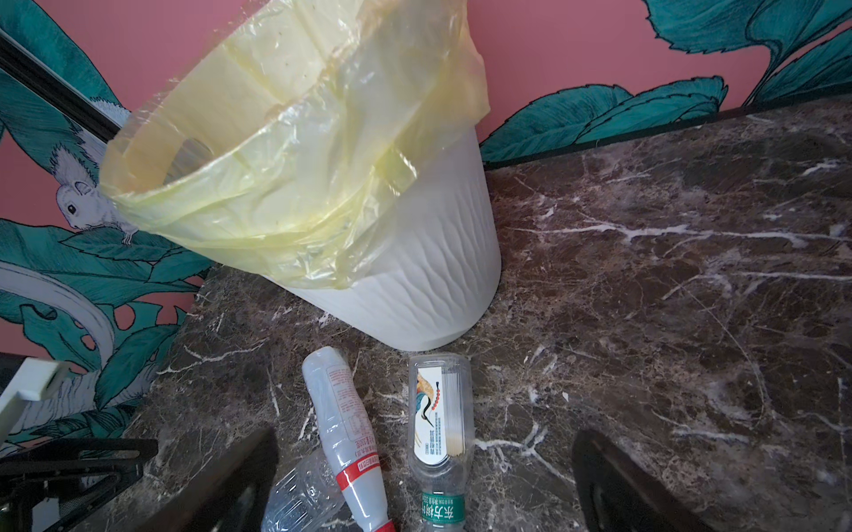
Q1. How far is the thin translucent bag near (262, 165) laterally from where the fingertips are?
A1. Left: 7 cm

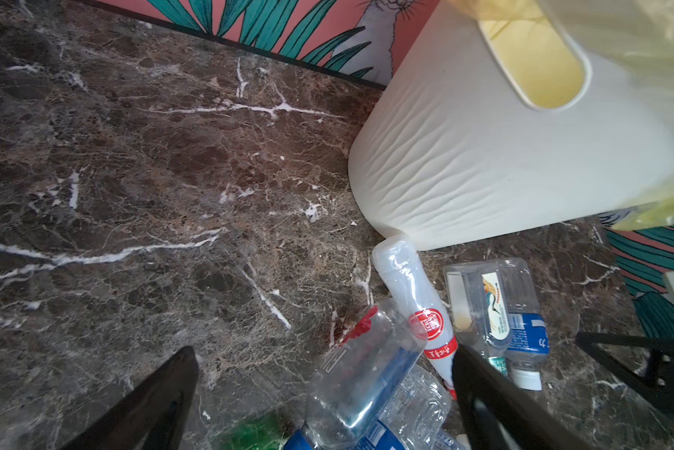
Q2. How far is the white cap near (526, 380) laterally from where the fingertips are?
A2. Right: 27 cm

